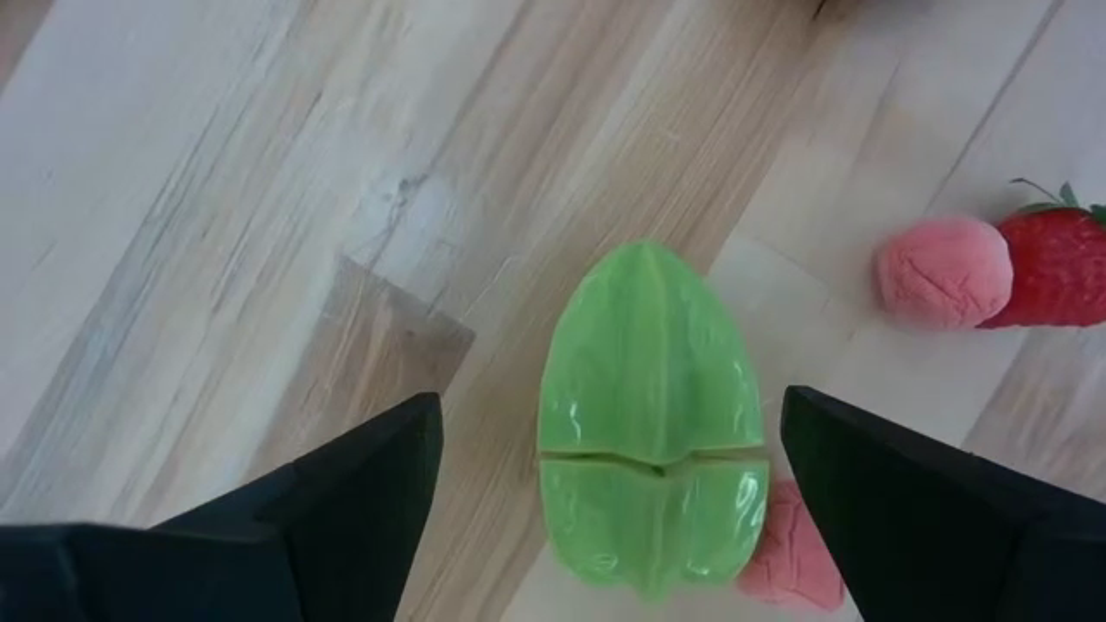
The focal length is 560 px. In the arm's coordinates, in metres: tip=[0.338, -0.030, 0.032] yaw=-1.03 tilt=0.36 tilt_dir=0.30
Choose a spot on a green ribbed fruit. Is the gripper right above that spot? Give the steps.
Green ribbed fruit: at (652, 424)
Going straight down, the gripper lands at: (605, 410)
Offset right in the picture: about 0.009 m
Offset up in the picture: about -0.003 m
Picture right, in the arm's axes = (cos(yaw), sin(yaw)) = (cos(-1.03), sin(-1.03)) = (0.515, -0.857)
Picture up, in the arm's axes = (-sin(yaw), cos(yaw)) = (0.857, 0.515)
Move = offset right * picture right + offset up * picture up = 0.009 * (0.515, -0.857) + (-0.003) * (0.857, 0.515) = (0.002, -0.009) m
Goal = tip + move = (0.338, -0.030) + (0.002, -0.009) = (0.340, -0.039) m
Length of the move = sqrt(0.002^2 + (-0.009)^2) = 0.009 m
Lined up (within 0.02 m)? 0.009 < 0.02, so yes
